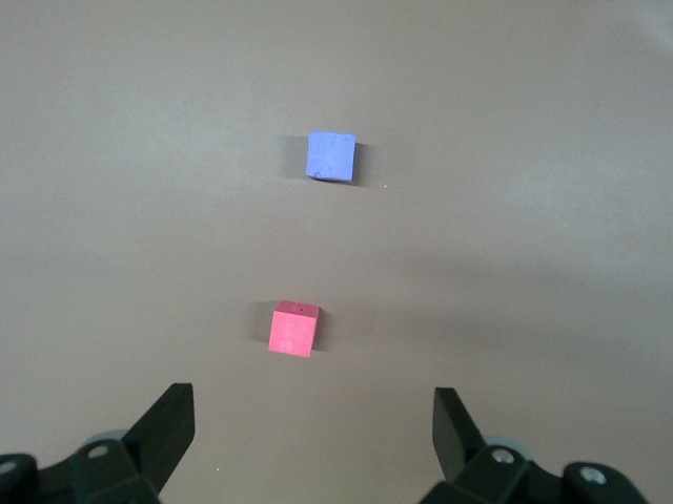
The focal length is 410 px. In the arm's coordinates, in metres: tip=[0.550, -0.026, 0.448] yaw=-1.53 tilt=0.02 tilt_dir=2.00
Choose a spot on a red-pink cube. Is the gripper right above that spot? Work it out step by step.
Red-pink cube: pixel (292, 330)
Going straight down, the gripper lands at: (340, 268)
Error right in the picture: about -0.065 m
Error up in the picture: about -0.078 m
Picture right, in the arm's axes = (cos(yaw), sin(yaw)) = (cos(-1.53), sin(-1.53)) = (0.041, -0.999)
Picture up, in the arm's axes = (-sin(yaw), cos(yaw)) = (0.999, 0.041)
Move = error right * picture right + error up * picture up = -0.065 * (0.041, -0.999) + (-0.078) * (0.999, 0.041) = (-0.081, 0.062) m
Target = tip + move = (0.550, -0.026) + (-0.081, 0.062) = (0.469, 0.036) m
Distance to move = sqrt((-0.081)^2 + 0.062^2) = 0.102 m
Lined up (within 0.02 m)? 0.102 >= 0.02, so no
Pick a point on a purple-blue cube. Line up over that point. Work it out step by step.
Purple-blue cube: pixel (331, 156)
Going straight down, the gripper lands at: (340, 268)
Error right in the picture: about -0.007 m
Error up in the picture: about 0.156 m
Picture right, in the arm's axes = (cos(yaw), sin(yaw)) = (cos(-1.53), sin(-1.53)) = (0.041, -0.999)
Picture up, in the arm's axes = (-sin(yaw), cos(yaw)) = (0.999, 0.041)
Move = error right * picture right + error up * picture up = -0.007 * (0.041, -0.999) + 0.156 * (0.999, 0.041) = (0.156, 0.013) m
Target = tip + move = (0.550, -0.026) + (0.156, 0.013) = (0.706, -0.013) m
Distance to move = sqrt(0.156^2 + 0.013^2) = 0.157 m
Lined up before the move (within 0.02 m)? 0.157 >= 0.02, so no
